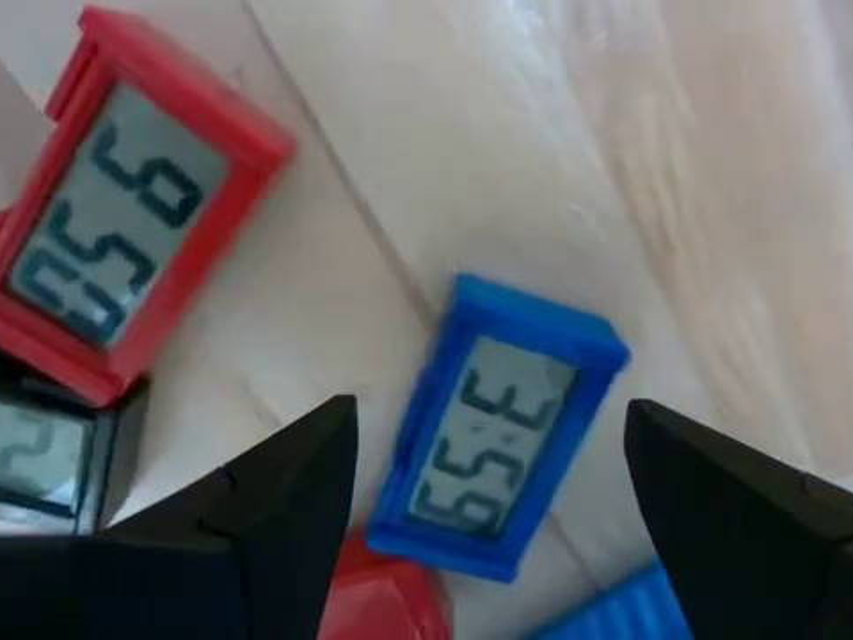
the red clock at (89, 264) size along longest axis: 0.065 metres
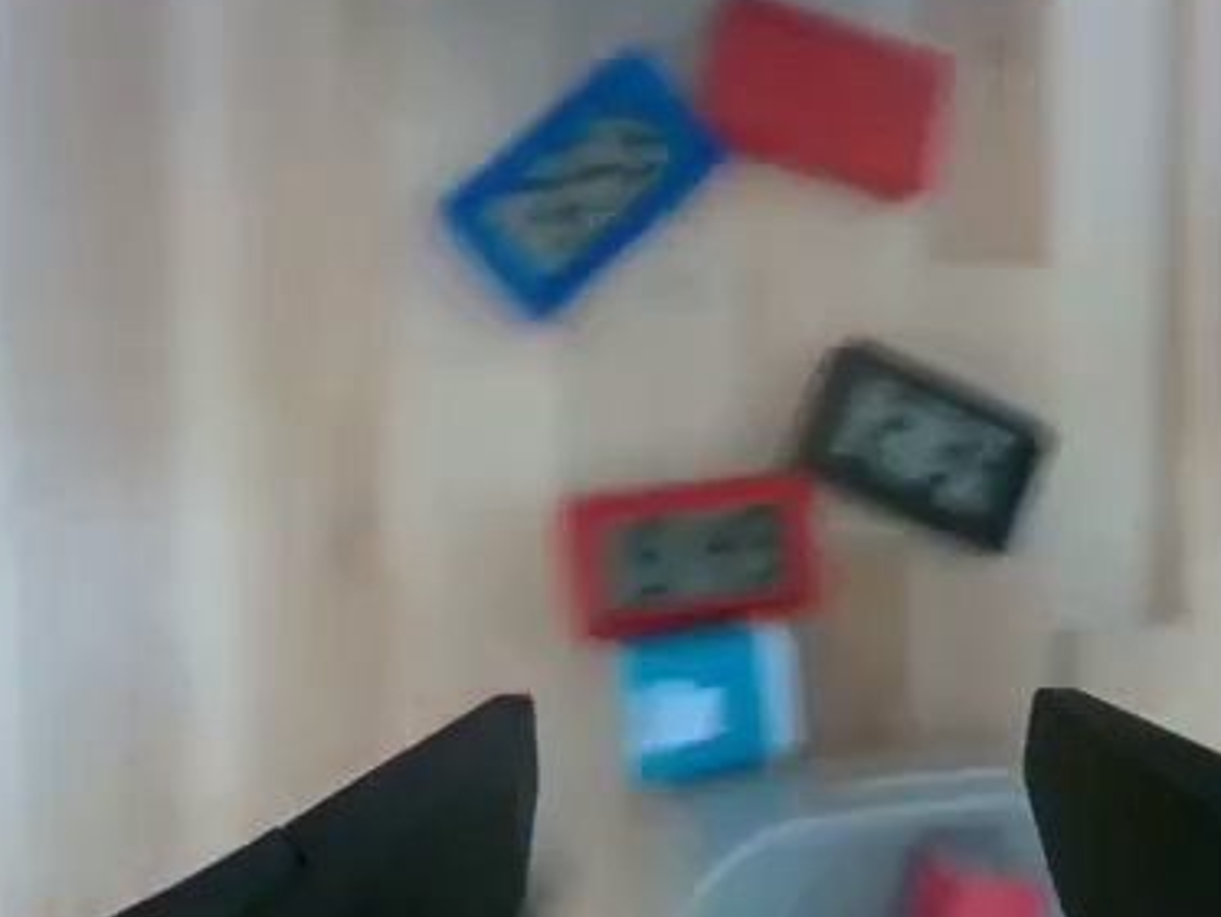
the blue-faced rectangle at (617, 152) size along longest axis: 0.063 metres
